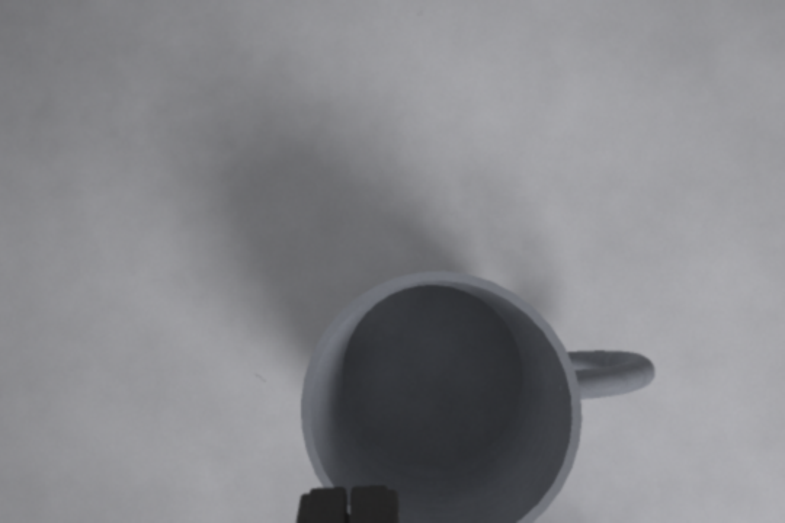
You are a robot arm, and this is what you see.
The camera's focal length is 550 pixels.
| fingertip-to-point <218, 173> displacement | 0.073 metres to the left, 0.047 metres up and 0.178 metres forward |
| point <99, 435> left/right of gripper | left |
| the mug horizontal side vs hand | right |
